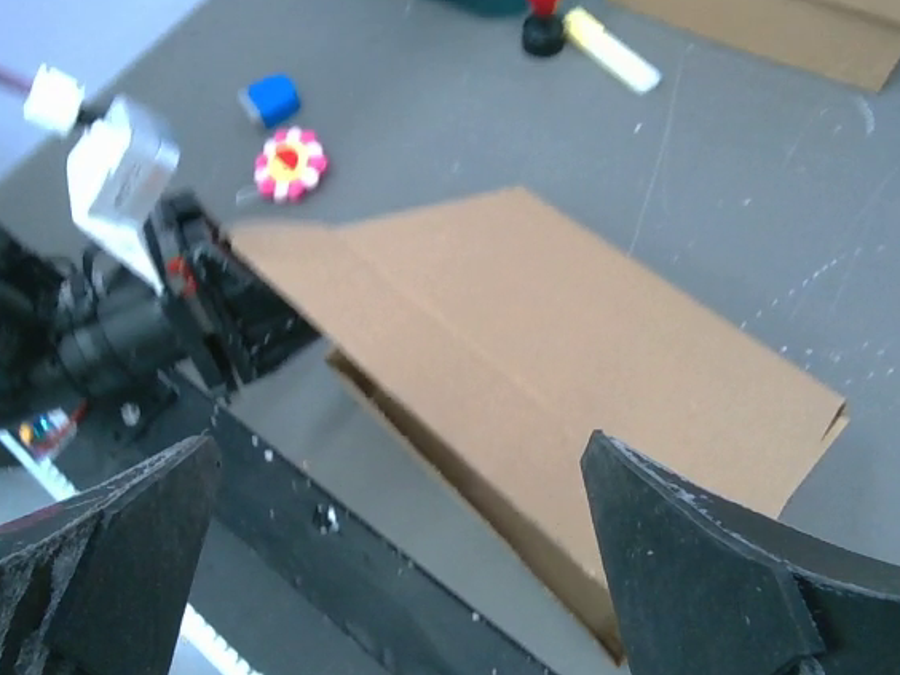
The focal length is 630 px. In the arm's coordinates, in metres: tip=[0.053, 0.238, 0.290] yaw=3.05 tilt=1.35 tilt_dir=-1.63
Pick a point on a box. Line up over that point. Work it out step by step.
Box: pixel (489, 326)
Where the gripper would land: (479, 597)
Error right in the image ≈ 0.020 m
Error up in the image ≈ 0.110 m
Image right, in the arm's axes = (cos(yaw), sin(yaw)) = (cos(3.05), sin(3.05)) = (-0.996, 0.091)
Image up, in the arm's axes = (-sin(yaw), cos(yaw)) = (-0.091, -0.996)
Move = error right × image right + error up × image up = 0.020 × (-0.996, 0.091) + 0.110 × (-0.091, -0.996) = (-0.030, -0.108) m
Target = tip + move = (0.053, 0.238) + (-0.030, -0.108) = (0.023, 0.130) m
Distance to move = √((-0.030)² + (-0.108)²) = 0.112 m
Lined up already (within 0.02 m)? 0.112 ≥ 0.02, so no
